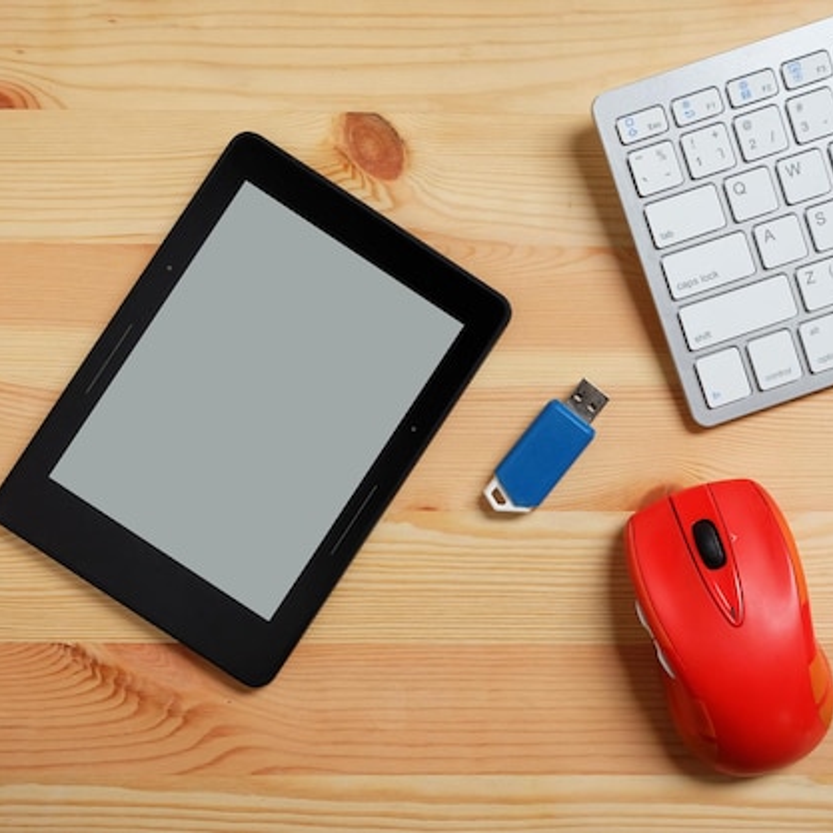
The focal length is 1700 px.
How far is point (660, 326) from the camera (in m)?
0.613
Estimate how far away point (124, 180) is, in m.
0.612
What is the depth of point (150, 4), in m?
0.611
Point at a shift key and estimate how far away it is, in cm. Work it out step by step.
Location: (738, 312)
Opposite edges: (684, 330), (792, 296)
Size in the image = sqrt((792 - 684)**2 + (330 - 296)**2) = 113 px
Real size ~ 4.0 cm
Depth = focal length * real size / size in the image = 1700 * 4.0 / 113 = 60.2 cm
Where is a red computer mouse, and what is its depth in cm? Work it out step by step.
Location: (732, 626)
Opposite edges: (690, 488), (774, 768)
Size in the image = sqrt((774 - 690)**2 + (768 - 488)**2) = 292 px
Real size ~ 9.9 cm
Depth = focal length * real size / size in the image = 1700 * 9.9 / 292 = 57.6 cm
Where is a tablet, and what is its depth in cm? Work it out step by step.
Location: (252, 410)
Opposite edges: (120, 602), (380, 218)
Size in the image = sqrt((380 - 120)**2 + (602 - 218)**2) = 464 px
Real size ~ 16.3 cm
Depth = focal length * real size / size in the image = 1700 * 16.3 / 464 = 59.7 cm
